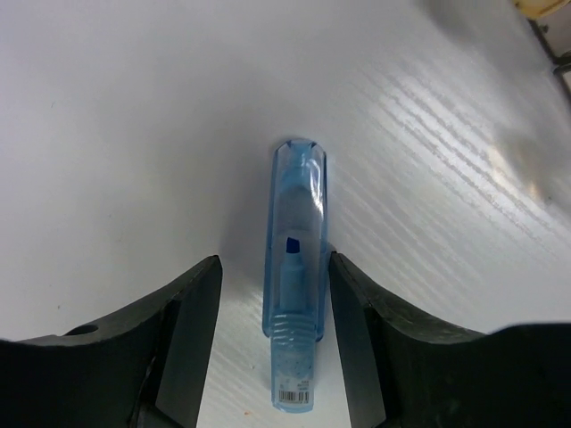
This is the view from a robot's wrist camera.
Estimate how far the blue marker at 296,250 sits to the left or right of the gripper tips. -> 0.9cm right
